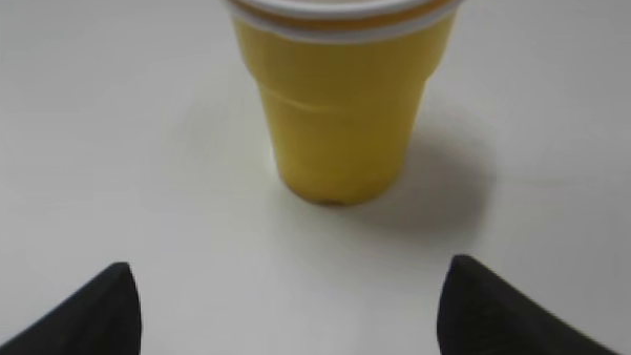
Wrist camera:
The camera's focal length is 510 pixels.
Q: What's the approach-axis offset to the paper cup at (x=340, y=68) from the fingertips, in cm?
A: 2.4 centimeters
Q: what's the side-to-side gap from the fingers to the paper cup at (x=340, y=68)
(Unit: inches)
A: Right 0.5 inches
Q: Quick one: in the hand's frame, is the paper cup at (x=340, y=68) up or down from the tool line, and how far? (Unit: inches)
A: Up 2.0 inches
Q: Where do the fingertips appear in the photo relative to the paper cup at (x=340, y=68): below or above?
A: Below
